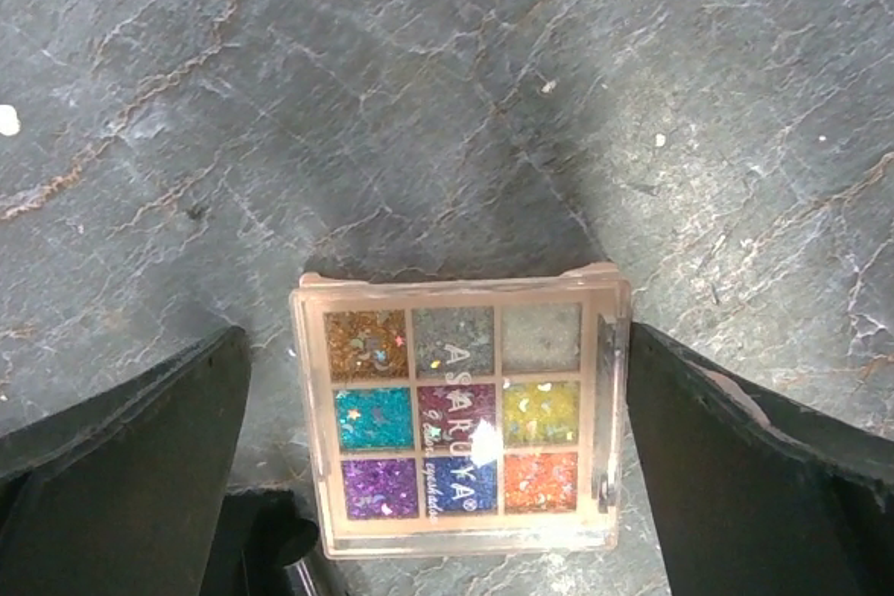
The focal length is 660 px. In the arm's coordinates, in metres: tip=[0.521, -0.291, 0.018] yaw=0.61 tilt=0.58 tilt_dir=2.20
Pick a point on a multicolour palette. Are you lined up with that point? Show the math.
Multicolour palette: pixel (466, 371)
Where the gripper would land: (433, 334)
Error right in the picture ~ 0.007 m
Error up in the picture ~ -0.002 m
Picture right, in the arm's axes = (cos(yaw), sin(yaw)) = (cos(0.61), sin(0.61)) = (0.820, 0.573)
Picture up, in the arm's axes = (-sin(yaw), cos(yaw)) = (-0.573, 0.820)
Move = error right * picture right + error up * picture up = 0.007 * (0.820, 0.573) + (-0.002) * (-0.573, 0.820) = (0.007, 0.002) m
New position = tip + move = (0.521, -0.291) + (0.007, 0.002) = (0.528, -0.289) m
Length of the move = sqrt(0.007**2 + 0.002**2) = 0.007 m
Lined up (within 0.02 m)? 0.007 < 0.02, so yes
